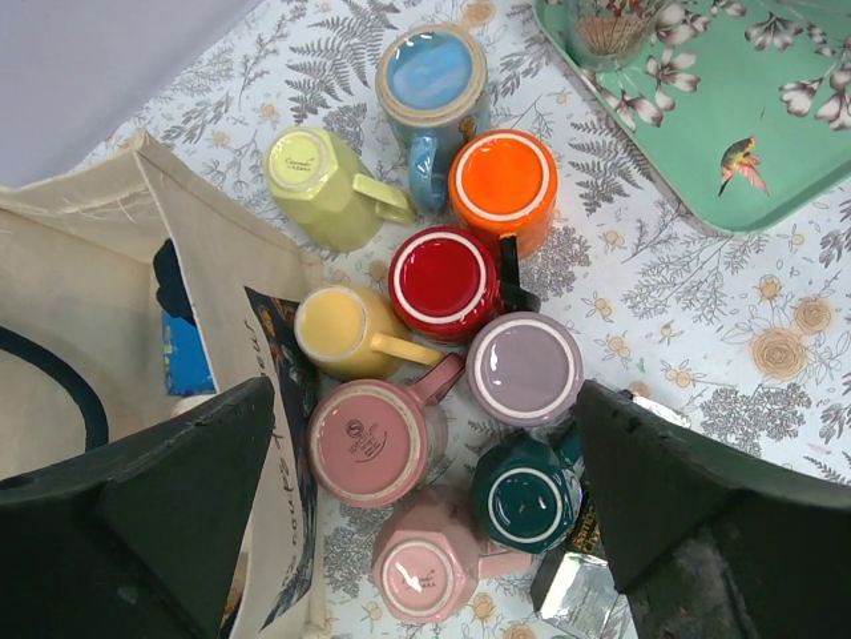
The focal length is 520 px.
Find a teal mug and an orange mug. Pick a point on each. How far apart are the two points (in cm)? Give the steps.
Teal mug: pixel (432, 72), depth ≈ 38.0 cm
Orange mug: pixel (503, 176), depth ≈ 39.1 cm
Gap across the image ≈ 9.1 cm
Depth gap = 39.1 − 38.0 = 1.1 cm
Straight-line distance = √(gap across the image² + depth gap²) = √(9.1² + 1.1²) = 9.2 cm
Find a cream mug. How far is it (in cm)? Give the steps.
Pixel: (350, 332)
Opposite edges: (329, 373), (391, 310)
Span in the image = √((391 − 329)² + (373 − 310)²) = 88 px
Actual span ≈ 6.8 cm
Depth = focal length × actual span ÷ span in the image = 520 × 6.8 ÷ 88 = 40.2 cm
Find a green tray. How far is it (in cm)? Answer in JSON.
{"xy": [758, 69], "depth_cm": 44.9}
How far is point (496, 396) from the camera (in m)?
0.368
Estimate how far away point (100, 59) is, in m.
0.498
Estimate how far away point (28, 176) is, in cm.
54.5
